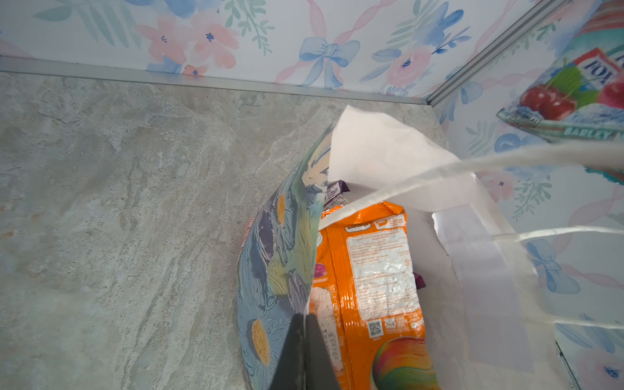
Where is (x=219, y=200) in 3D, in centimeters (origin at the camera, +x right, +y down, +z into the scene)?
(-13.5, 0.1, 33.6)

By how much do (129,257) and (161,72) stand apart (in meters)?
0.294

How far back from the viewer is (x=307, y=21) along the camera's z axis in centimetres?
39.2

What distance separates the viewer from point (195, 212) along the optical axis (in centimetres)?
31.6

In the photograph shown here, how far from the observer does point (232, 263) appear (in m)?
0.316

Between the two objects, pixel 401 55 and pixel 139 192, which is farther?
pixel 401 55

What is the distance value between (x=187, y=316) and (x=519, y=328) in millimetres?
338

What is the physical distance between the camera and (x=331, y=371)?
6.5 cm

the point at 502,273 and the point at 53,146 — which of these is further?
the point at 53,146

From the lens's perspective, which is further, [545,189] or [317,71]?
[545,189]

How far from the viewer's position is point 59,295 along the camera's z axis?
0.232 metres

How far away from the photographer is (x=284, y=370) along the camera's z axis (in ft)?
0.212

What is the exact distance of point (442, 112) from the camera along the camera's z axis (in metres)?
0.782

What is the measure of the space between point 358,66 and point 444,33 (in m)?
0.222

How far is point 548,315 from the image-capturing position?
0.168 meters

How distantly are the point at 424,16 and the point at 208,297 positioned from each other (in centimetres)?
64.6

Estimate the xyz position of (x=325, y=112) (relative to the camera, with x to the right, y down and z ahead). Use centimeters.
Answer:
(4.2, -18.8, 50.4)

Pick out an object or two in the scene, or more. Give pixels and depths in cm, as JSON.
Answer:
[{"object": "orange snack", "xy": [378, 270], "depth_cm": 17.3}]
